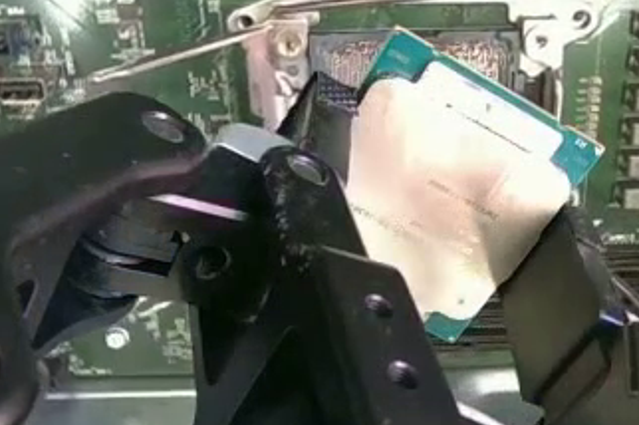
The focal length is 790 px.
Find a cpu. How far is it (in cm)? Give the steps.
Pixel: (465, 199)
Edge pixels: (350, 139), (530, 248)
Size in pixels = √((530 - 350)² + (248 - 139)²) = 210 px
Actual size ≈ 4.0 cm
Depth = focal length · actual size / size in pixels = 790 · 4.0 / 210 = 15.0 cm
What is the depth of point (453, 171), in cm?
14.7
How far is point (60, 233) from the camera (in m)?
0.086
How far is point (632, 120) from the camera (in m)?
0.235
